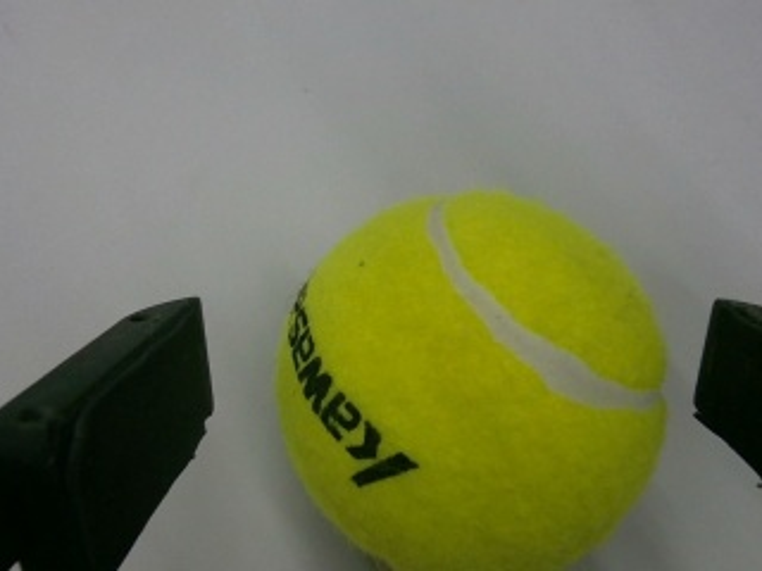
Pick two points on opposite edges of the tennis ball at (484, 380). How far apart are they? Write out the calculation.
Physical size: about 5.9 cm
Opposite edges: (277, 380), (660, 380)
Apparent size = 660 - 277 = 383 px
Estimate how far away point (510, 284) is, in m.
0.071
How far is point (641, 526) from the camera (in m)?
0.119
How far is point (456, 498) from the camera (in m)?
0.067
